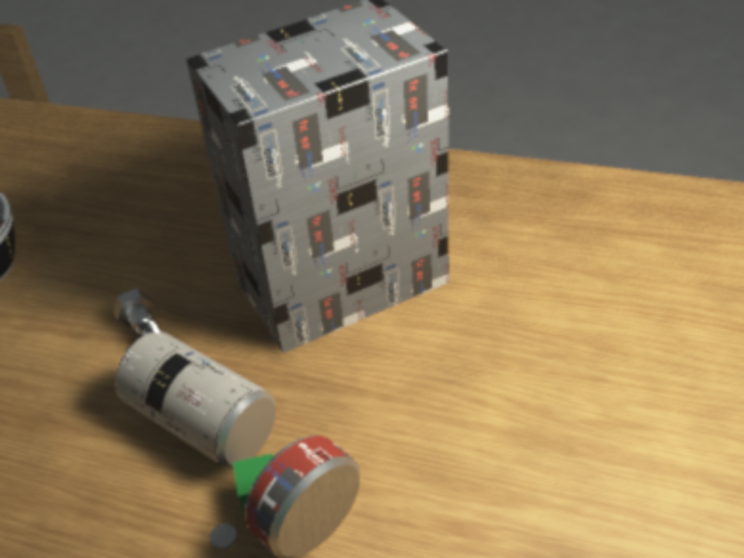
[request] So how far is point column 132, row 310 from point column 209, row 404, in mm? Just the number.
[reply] 175
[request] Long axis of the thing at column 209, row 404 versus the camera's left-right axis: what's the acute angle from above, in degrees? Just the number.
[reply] 36
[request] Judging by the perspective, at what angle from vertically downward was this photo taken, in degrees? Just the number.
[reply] 46
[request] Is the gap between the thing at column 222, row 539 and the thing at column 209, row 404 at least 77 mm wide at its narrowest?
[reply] no
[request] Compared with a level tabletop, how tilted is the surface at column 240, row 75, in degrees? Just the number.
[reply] 0
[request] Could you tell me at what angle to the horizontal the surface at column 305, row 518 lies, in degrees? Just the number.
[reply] 90
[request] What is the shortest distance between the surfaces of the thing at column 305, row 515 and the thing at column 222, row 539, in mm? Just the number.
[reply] 26
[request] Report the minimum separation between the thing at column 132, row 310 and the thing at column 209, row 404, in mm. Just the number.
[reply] 15
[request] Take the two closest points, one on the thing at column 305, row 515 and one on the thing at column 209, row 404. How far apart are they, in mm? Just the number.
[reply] 56
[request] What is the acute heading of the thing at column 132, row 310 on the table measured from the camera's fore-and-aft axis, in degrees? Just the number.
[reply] 28
